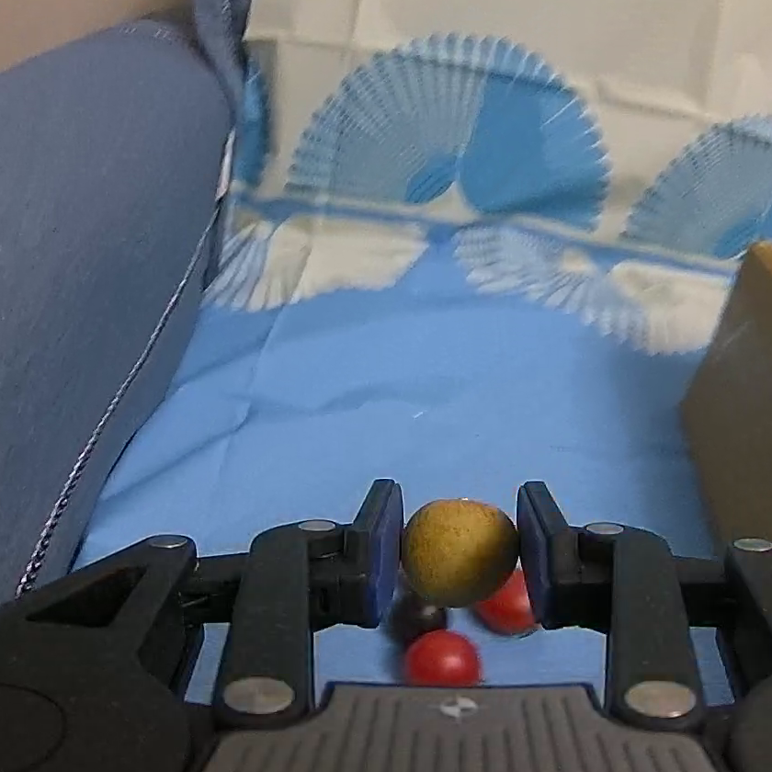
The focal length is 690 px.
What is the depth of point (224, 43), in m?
0.508
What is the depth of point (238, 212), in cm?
56.9
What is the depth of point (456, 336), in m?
0.478
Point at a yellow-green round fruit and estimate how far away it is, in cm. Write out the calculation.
Position in the image: (459, 545)
Edge pixels: (459, 499), (459, 606)
Apparent size = 606 - 499 = 107 px
Real size ≈ 2.3 cm
Distance = focal length · real size / apparent size = 690 · 2.3 / 107 = 14.8 cm
